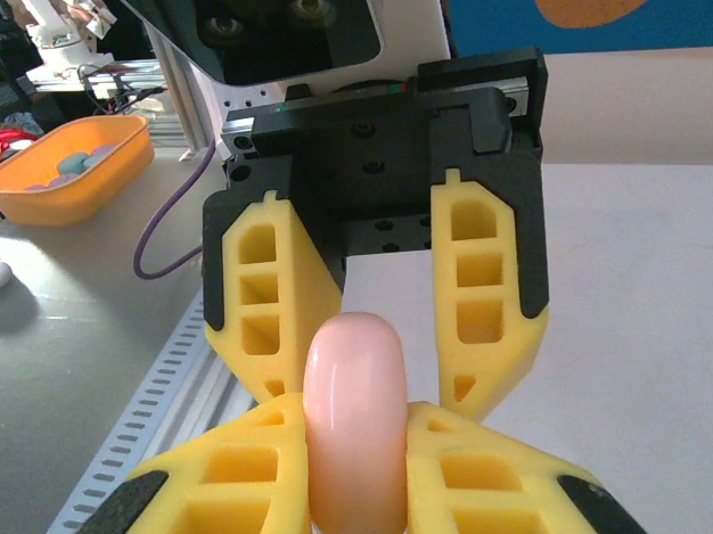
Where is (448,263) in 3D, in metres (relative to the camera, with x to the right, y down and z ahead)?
(0.021, -0.001, 0.104)

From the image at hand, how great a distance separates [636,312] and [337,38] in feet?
1.396

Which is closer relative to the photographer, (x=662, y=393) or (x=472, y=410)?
(x=472, y=410)

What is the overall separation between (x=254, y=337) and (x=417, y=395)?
0.278m

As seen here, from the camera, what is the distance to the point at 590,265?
463 mm

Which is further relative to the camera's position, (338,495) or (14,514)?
(14,514)

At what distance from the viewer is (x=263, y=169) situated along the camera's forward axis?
0.124 meters

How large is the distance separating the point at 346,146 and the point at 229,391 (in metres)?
0.317

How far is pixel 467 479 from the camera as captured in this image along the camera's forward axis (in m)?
0.071

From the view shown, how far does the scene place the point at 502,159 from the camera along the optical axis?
0.106 metres

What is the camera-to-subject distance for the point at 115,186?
65.5 centimetres

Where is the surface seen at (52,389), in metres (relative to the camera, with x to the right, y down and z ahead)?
(-0.279, 0.113, 0.407)

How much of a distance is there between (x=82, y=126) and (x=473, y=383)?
2.755 feet

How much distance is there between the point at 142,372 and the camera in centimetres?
41.3

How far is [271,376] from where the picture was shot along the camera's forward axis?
0.108 meters

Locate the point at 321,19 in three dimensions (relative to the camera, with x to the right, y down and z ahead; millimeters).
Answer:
(-7, -46, 83)

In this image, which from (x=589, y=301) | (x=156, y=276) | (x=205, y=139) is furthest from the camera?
(x=205, y=139)

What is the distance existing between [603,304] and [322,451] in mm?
424

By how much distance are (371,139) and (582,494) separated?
0.096m

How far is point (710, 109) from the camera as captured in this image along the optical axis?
61.4 centimetres

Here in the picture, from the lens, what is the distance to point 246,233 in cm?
11.6

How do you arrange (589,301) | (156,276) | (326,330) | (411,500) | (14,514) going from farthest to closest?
(156,276)
(589,301)
(14,514)
(326,330)
(411,500)

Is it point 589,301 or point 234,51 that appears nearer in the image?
point 234,51
